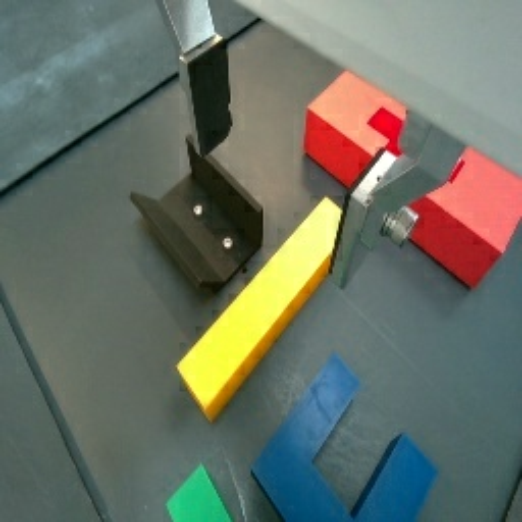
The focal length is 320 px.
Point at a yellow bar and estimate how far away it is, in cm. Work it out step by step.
Pixel: (241, 335)
Opposite edges: (244, 289), (287, 323)
Size in pixels = sqrt((287 - 244)^2 + (323 - 289)^2) = 55 px
Actual size ≈ 4.9 cm
Distance from the camera = focal length * actual size / size in pixels = 320 * 4.9 / 55 = 28.5 cm
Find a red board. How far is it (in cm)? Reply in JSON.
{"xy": [465, 223], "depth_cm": 30.2}
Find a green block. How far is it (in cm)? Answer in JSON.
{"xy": [198, 498], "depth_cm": 21.5}
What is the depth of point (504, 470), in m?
0.262
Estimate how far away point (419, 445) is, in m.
0.270
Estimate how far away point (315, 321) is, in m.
0.319
